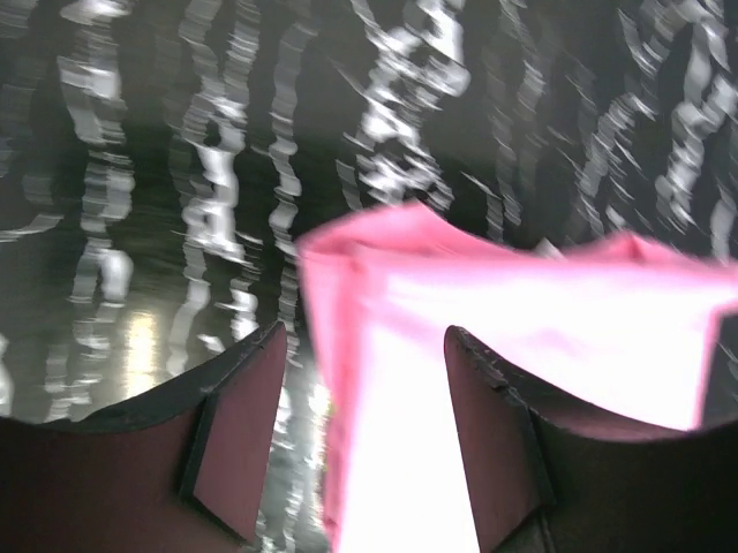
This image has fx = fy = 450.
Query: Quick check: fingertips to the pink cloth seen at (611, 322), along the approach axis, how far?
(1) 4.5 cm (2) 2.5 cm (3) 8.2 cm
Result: (3)
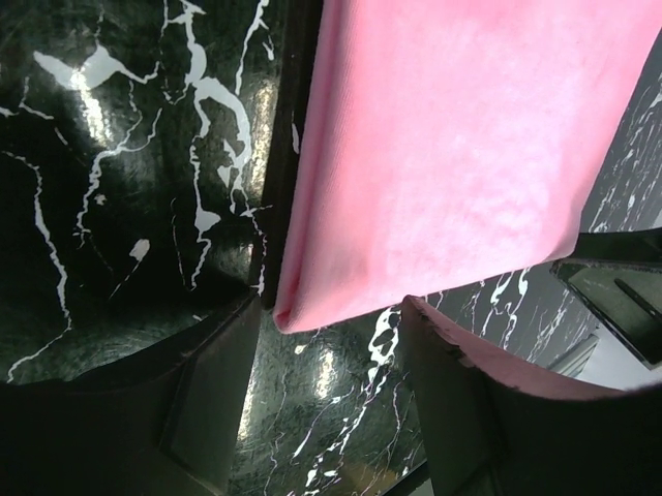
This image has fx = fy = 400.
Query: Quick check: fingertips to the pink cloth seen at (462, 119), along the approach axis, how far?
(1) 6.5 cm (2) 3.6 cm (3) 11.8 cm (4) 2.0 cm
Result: (1)
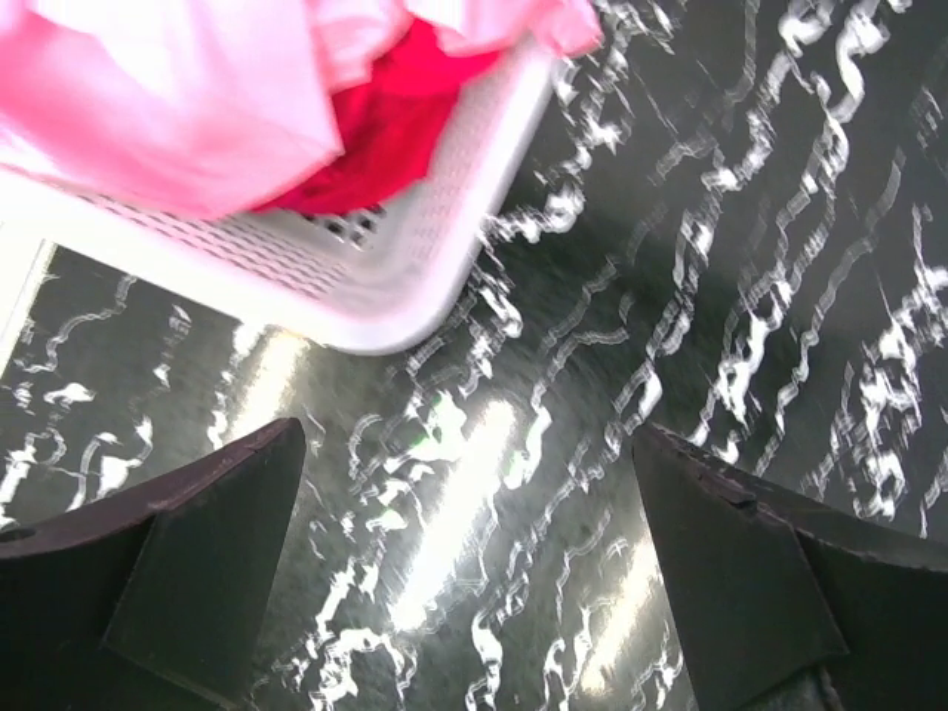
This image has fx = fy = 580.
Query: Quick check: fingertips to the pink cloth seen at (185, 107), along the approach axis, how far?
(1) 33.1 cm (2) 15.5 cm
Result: (2)
